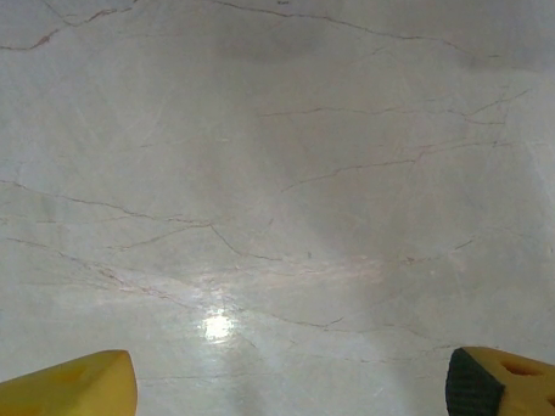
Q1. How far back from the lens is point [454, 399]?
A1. About 9.1 centimeters.

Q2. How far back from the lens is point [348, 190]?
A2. About 17.8 centimeters.

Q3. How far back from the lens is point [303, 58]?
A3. About 16.5 centimeters.

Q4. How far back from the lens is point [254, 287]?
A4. About 19.3 centimeters.

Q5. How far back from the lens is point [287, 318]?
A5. About 19.6 centimeters.

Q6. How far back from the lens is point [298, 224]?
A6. About 18.3 centimeters.

